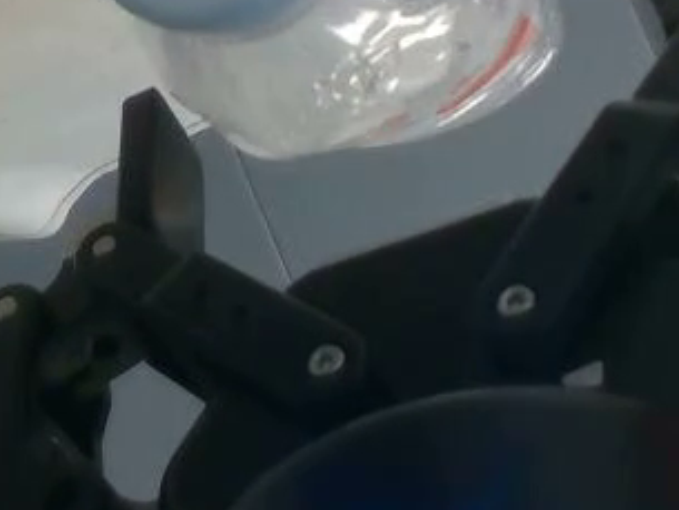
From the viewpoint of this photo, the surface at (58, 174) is 64cm away.
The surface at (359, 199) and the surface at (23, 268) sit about 37cm from each other.
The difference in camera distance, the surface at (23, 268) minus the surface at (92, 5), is 105cm.
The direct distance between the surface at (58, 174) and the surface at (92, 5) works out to 32cm.
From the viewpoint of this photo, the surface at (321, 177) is 127cm away.
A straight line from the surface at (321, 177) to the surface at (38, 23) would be 94cm long.
